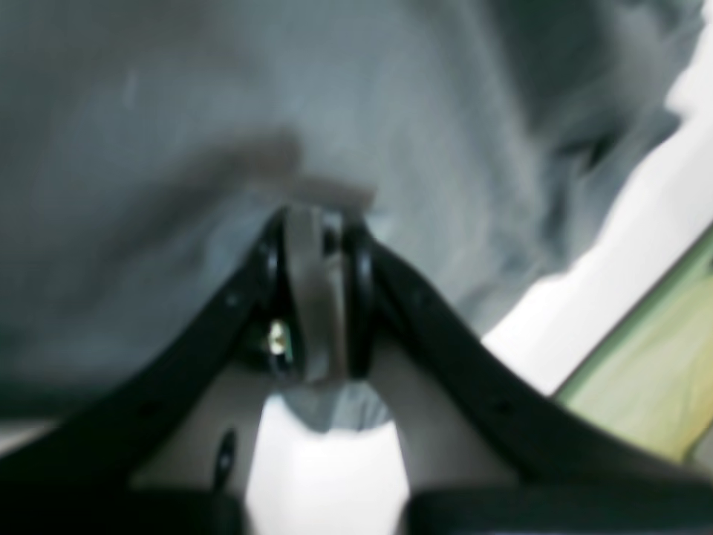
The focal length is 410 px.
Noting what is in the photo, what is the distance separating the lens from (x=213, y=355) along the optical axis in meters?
0.07

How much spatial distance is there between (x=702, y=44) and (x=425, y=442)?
0.926 ft

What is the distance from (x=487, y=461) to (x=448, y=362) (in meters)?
0.02

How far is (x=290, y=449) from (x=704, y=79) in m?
0.31

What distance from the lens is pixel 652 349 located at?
400 mm

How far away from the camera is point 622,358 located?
1.168ft

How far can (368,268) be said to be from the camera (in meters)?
0.09

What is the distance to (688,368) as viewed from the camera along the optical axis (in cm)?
53.3

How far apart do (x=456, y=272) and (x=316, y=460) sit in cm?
10.7

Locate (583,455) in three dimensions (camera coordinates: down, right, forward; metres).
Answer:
(0.024, 0.028, 0.053)

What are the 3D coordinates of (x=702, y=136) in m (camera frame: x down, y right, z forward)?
(-0.086, 0.226, 0.280)

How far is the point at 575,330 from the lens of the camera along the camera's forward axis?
0.29m

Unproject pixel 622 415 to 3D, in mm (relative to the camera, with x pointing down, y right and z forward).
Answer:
(156, 280, 446)

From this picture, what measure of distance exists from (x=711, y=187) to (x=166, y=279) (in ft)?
1.29

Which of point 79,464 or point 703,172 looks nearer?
point 79,464

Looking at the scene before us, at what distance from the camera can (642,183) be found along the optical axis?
0.846ft

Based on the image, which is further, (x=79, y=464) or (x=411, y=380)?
(x=411, y=380)

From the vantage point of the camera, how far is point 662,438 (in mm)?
647

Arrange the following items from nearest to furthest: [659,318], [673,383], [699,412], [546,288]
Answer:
[546,288] < [659,318] < [673,383] < [699,412]

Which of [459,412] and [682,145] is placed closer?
[459,412]

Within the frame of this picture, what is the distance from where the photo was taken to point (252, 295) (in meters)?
0.08

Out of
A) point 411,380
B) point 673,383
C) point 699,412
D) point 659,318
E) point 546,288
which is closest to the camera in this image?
point 411,380

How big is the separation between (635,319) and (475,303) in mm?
231
